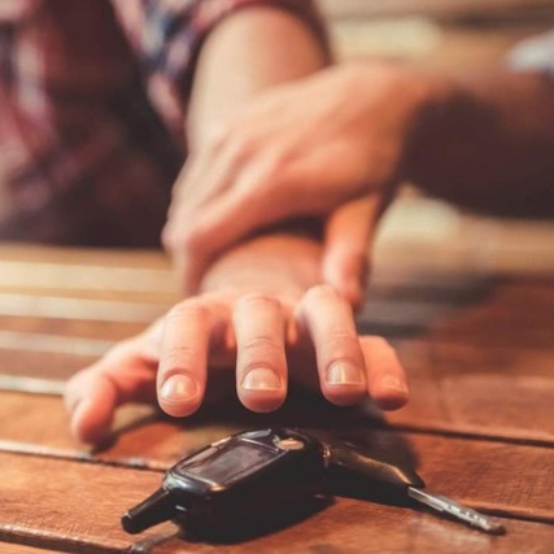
In the real world, the longest dimension of the car key near (x=278, y=483) is about 12.7 cm.
The depth at the car key near (x=278, y=483) is 51.3 cm.
